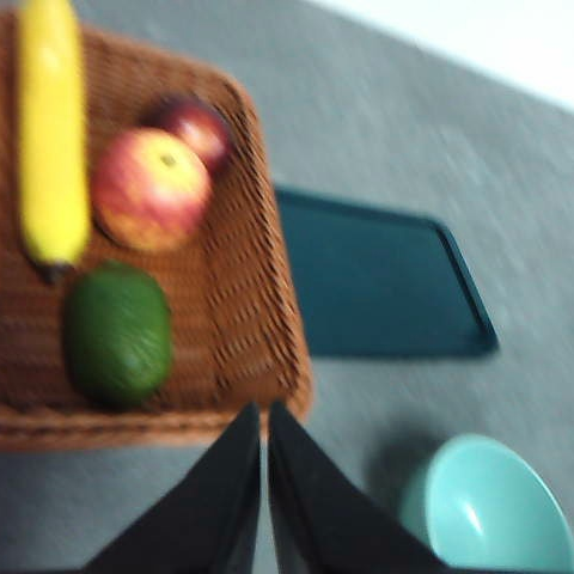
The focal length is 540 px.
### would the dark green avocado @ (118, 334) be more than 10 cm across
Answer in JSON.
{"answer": false}

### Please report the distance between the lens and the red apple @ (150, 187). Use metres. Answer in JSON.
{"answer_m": 0.315}

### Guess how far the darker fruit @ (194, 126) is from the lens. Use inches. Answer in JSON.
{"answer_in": 14.1}

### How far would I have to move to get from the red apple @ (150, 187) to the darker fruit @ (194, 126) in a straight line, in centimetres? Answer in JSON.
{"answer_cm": 6.7}

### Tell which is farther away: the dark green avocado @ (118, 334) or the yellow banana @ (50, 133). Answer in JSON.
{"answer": "yellow banana"}

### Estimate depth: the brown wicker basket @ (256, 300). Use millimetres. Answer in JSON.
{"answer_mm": 344}

